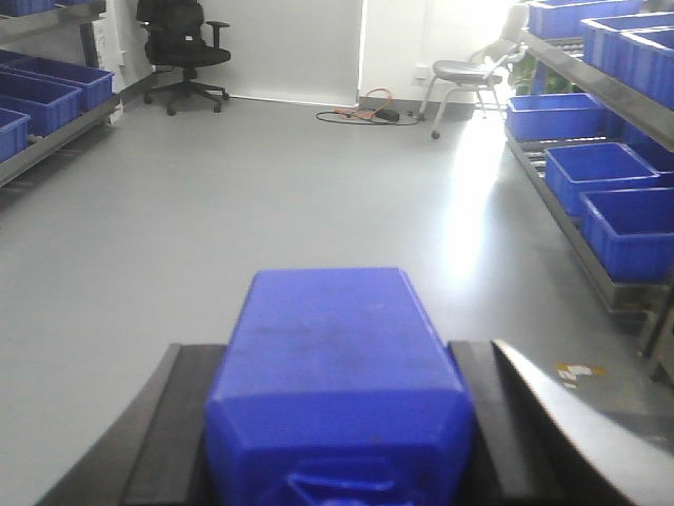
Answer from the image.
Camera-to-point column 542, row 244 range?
2.31m from the camera.
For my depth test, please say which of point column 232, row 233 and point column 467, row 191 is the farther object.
Point column 467, row 191 sits farther back.
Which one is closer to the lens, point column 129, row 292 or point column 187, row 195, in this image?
Going with point column 129, row 292.
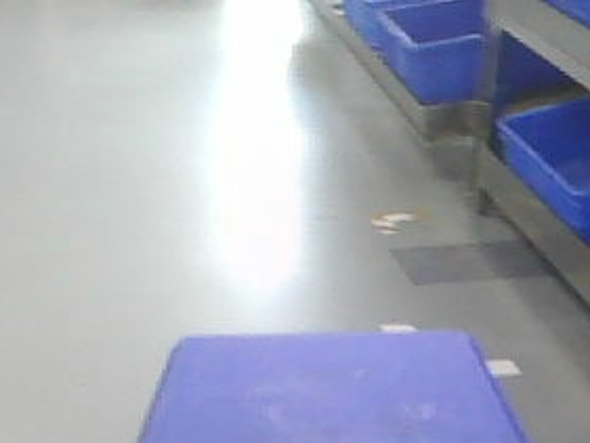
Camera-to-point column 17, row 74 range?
3.41m from the camera.
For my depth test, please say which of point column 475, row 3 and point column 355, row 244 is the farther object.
Point column 475, row 3 sits farther back.
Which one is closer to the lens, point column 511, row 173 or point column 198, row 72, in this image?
Going with point column 511, row 173.
